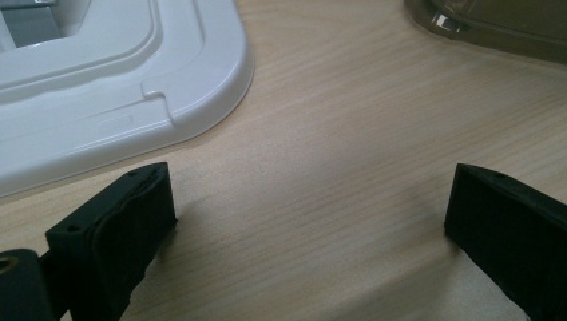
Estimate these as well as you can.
From the viewpoint of this photo, the point at (x=345, y=138) is 5 in away.
Between the point at (x=187, y=306) and the point at (x=419, y=15), the one more in the foreground is the point at (x=187, y=306).
The point at (x=507, y=280) appears at a camera distance of 3 in.
The photo places the point at (x=189, y=27) at a depth of 5 in.
Looking at the point at (x=399, y=206) and the point at (x=522, y=201), the camera sits closer to the point at (x=522, y=201).
The direct distance between the point at (x=507, y=280) and the point at (x=189, y=27) works out to 6 in.
Straight-line distance, the point at (x=187, y=306) to the point at (x=399, y=206): 3 in.
